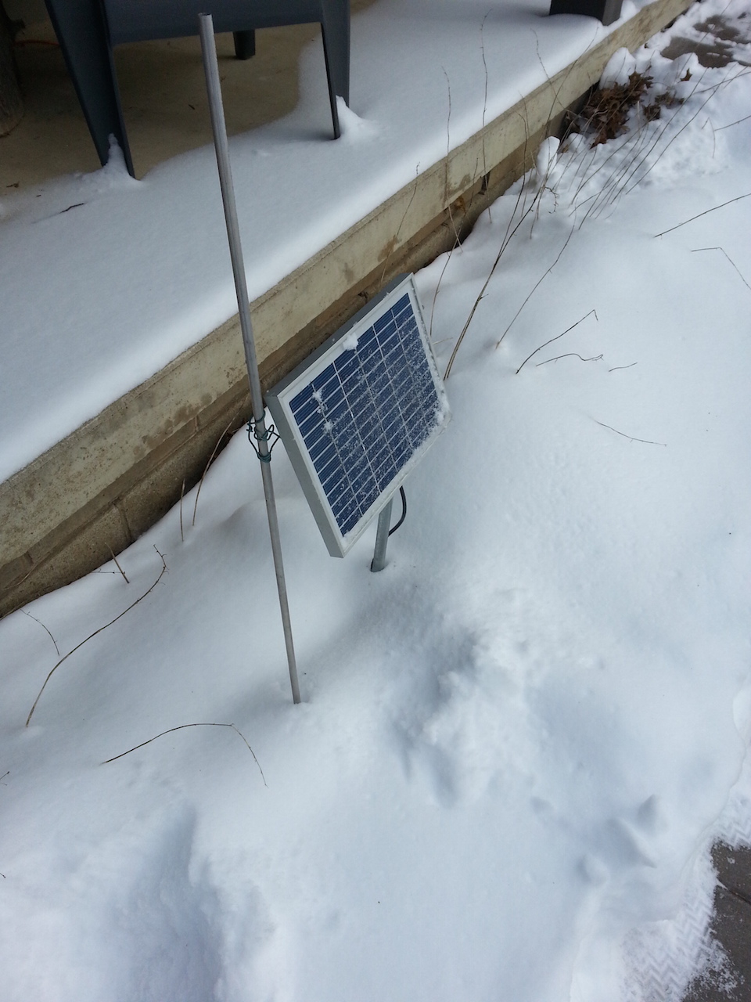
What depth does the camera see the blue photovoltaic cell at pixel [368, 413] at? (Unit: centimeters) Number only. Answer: 127.1
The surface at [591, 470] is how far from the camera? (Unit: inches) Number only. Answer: 69.6
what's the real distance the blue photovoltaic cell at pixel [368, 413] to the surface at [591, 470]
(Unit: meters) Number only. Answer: 0.676
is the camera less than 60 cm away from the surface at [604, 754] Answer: no
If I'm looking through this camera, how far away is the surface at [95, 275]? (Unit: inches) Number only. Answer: 66.7
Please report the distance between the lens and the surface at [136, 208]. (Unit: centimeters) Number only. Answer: 187.4
